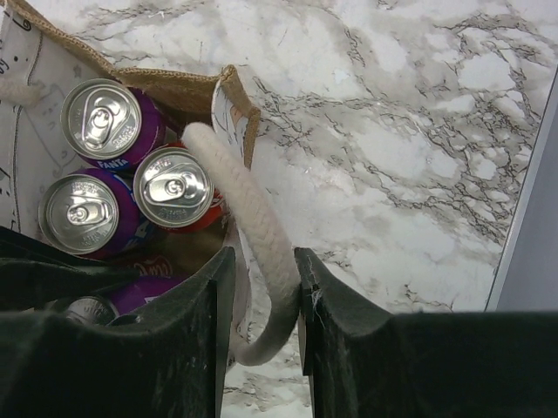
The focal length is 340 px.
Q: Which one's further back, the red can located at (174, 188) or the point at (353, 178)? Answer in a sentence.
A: My answer is the point at (353, 178).
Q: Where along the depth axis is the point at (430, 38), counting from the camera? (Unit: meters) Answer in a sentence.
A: It's roughly 0.345 m from the lens.
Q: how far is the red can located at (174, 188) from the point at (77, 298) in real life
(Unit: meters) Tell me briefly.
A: approx 0.088 m
